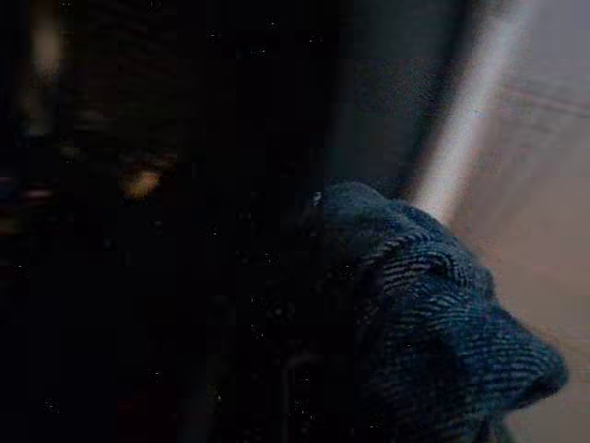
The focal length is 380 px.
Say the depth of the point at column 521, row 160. 402 mm
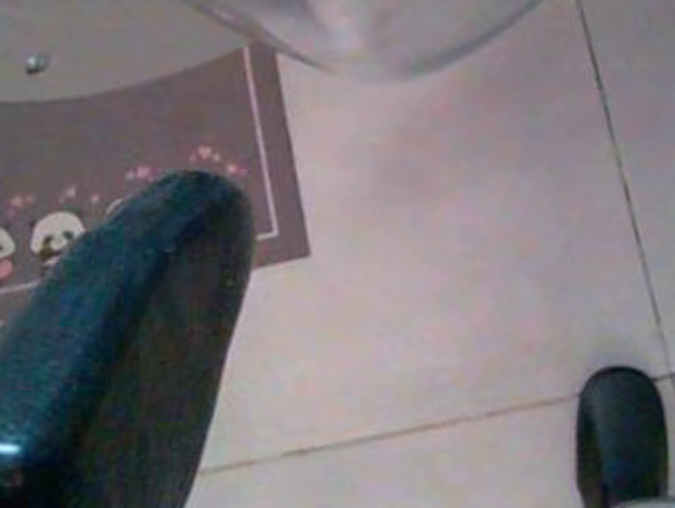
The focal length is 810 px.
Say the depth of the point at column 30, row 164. 786 mm
